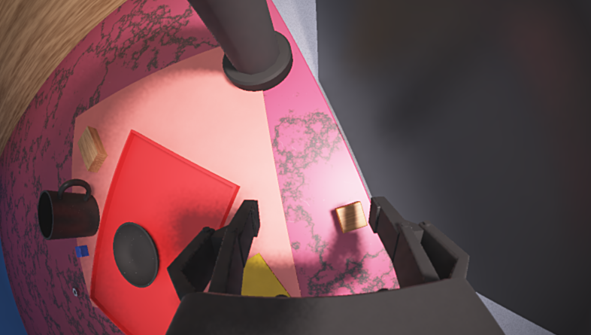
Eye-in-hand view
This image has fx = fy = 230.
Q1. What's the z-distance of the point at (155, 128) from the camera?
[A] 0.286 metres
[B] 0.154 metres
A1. A

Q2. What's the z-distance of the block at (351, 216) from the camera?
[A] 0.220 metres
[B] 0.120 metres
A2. A

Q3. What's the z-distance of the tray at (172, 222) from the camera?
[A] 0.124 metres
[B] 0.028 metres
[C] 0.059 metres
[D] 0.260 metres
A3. D

